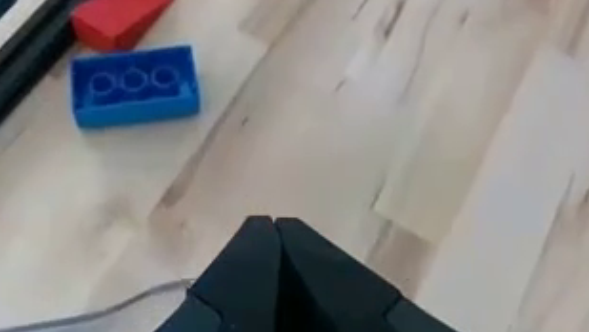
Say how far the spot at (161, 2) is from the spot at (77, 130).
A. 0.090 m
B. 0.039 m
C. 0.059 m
A
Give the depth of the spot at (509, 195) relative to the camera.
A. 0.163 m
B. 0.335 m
B
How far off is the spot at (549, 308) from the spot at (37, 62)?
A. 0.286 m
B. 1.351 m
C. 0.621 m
A
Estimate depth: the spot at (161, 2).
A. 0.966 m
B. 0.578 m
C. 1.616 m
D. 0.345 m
D
